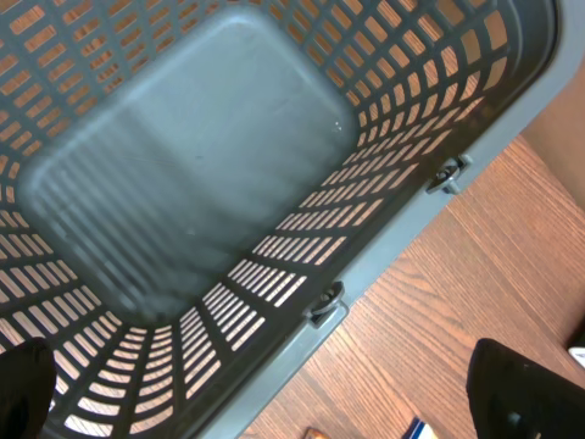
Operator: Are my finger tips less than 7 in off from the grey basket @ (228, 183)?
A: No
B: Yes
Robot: A
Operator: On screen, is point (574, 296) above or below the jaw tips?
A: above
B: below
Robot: A
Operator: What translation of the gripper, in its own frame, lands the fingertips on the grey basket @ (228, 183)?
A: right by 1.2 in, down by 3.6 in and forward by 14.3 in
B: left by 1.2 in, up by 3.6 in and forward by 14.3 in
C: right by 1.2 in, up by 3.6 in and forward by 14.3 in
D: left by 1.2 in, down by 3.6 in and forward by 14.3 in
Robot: D
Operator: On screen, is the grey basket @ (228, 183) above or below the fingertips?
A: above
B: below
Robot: A
